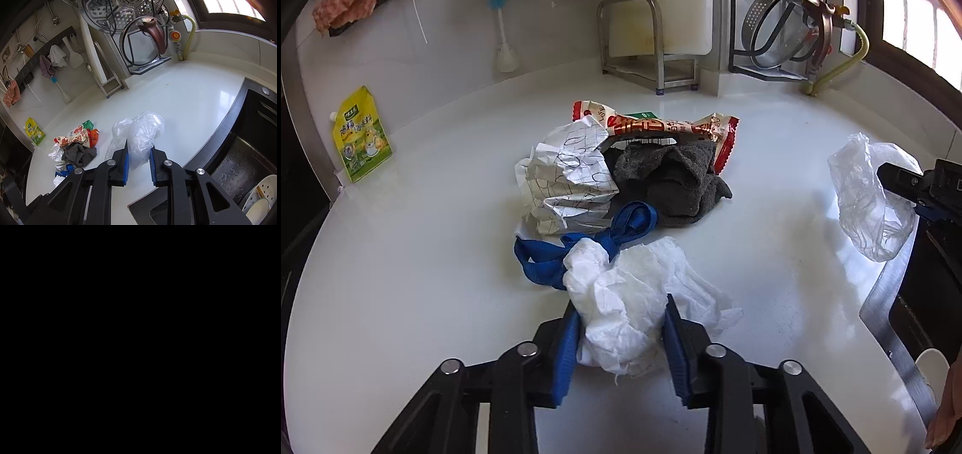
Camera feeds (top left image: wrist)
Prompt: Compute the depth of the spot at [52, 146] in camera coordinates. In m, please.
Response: I'd say 0.339 m.

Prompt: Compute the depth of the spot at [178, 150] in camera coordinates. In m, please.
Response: I'd say 0.154 m.

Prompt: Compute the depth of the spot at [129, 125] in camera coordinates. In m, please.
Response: I'd say 0.128 m.

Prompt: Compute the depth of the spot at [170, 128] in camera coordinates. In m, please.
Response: I'd say 0.194 m.

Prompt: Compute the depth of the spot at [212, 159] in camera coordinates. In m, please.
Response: I'd say 0.121 m.

